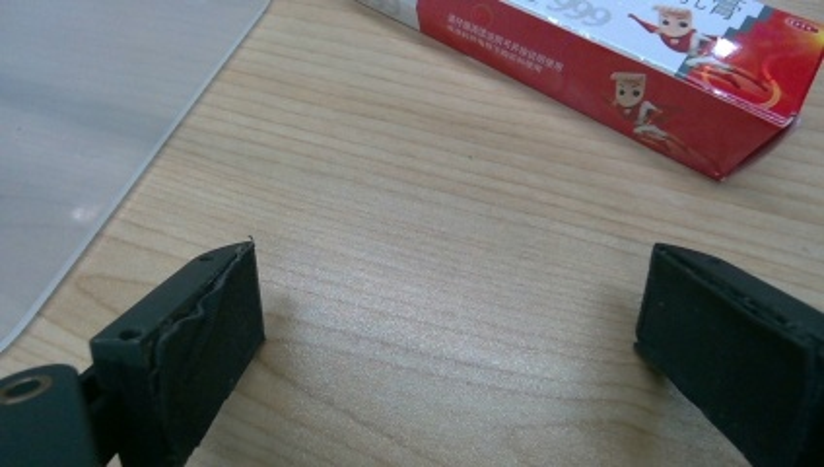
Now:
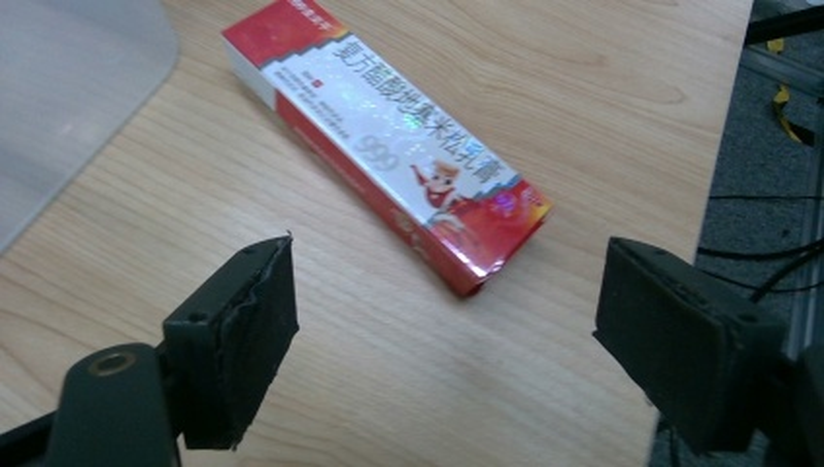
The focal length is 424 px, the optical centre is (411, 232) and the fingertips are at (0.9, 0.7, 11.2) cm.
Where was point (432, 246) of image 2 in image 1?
[698, 97]
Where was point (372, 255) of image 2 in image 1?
[581, 150]
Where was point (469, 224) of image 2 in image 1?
[736, 63]
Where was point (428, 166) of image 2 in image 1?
[650, 12]
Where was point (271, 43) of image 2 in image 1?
out of view
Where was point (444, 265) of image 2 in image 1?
[710, 127]
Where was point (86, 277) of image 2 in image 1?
[224, 226]
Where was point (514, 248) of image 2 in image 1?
[807, 84]
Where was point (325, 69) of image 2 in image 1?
out of view
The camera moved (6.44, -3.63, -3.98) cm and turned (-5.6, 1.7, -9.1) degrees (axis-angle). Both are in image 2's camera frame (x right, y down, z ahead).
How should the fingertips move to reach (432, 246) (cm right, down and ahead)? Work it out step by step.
In image 1: (698, 97)
Lens distortion: small
Without the rotation = (698, 97) rotated by (5.6, -1.7, 9.1) degrees = (710, 101)
Parallax in x = 710 - 432 = 278 px
Pixels from centre = 710 - 411 = 299 px
Depth = (focal length · move right - pixels from centre · move ahead) / parallax = (424 · 6.44 - 299 · (-3.98)) / 278 = (2730.56 - (-1190.02)) / 278 = 3920.58 / 278 = 14.1 cm
Right of the camera = (x - centre x) · depth / focal length = (432 - 411) · 14.1 / 424 = 0.7 cm
Down from the camera = (y - centre y) · depth / focal length = (246 - 232) · 14.1 / 424 = 0.5 cm
From the fingertips = (right, down, depth) - fingertips = (0.7, 0.5, 14.1) - (0.9, 0.7, 11.2) = (-0.2, -0.2, 2.9) cm
Between the fingers? no
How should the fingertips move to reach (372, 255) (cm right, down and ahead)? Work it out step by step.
In image 1: (581, 150)
Lens distortion: small
Without the rotation = (581, 150) rotated by (5.6, -1.7, 9.1) degrees = (584, 135)
Parallax in x = 584 - 372 = 212 px
Pixels from centre = 584 - 411 = 173 px
Depth = (focal length · move right - pixels from centre · move ahead) / parallax = (424 · 6.44 - 173 · (-3.98)) / 212 = (2730.56 - (-688.54)) / 212 = 3419.1 / 212 = 16.1 cm
Right of the camera = (x - centre x) · depth / focal length = (372 - 411) · 16.1 / 424 = -1.5 cm
Down from the camera = (y - centre y) · depth / focal length = (255 - 232) · 16.1 / 424 = 0.9 cm
From the fingertips = (right, down, depth) - fingertips = (-1.5, 0.9, 16.1) - (0.9, 0.7, 11.2) = (-2.4, 0.2, 4.9) cm
Between the fingers? no
